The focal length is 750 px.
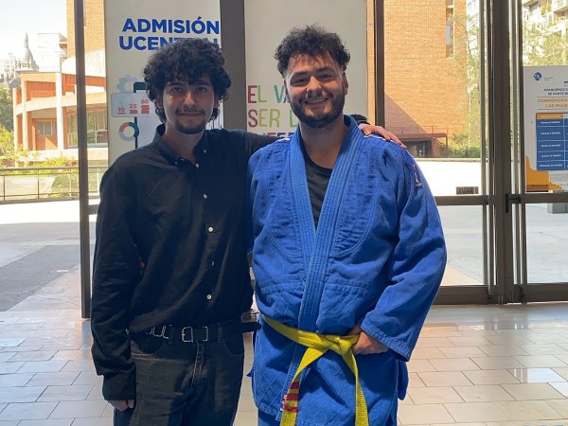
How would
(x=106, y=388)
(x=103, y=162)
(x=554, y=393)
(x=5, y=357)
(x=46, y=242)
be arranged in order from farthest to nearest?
(x=46, y=242), (x=103, y=162), (x=5, y=357), (x=554, y=393), (x=106, y=388)

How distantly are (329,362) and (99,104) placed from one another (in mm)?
5060

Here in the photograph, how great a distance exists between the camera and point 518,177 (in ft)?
23.5

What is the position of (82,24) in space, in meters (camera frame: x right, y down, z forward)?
(-1.72, -1.61, 6.43)

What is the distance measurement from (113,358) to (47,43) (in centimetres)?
1207

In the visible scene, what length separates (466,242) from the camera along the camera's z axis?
7286 mm

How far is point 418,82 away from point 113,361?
222 inches

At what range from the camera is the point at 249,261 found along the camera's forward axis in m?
2.22

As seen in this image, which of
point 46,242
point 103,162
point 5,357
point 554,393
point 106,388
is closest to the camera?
point 106,388

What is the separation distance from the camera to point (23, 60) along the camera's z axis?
3602cm

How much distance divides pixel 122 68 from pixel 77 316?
7.82ft

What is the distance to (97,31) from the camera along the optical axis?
6428 mm

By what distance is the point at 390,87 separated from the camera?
23.0 ft

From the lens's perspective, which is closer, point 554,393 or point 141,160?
point 141,160

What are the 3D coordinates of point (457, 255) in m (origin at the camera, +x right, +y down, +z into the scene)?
(1.67, 0.41, 7.24)

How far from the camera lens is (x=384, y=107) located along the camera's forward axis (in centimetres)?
695

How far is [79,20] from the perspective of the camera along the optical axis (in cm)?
642

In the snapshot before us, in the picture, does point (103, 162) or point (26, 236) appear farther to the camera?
point (26, 236)

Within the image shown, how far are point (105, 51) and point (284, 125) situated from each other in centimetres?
163

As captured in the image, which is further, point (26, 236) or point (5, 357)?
point (26, 236)

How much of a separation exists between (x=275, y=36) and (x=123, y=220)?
460 centimetres

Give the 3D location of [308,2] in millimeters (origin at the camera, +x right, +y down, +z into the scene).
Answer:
(207, -1803, 6445)

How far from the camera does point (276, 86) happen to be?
6379 millimetres
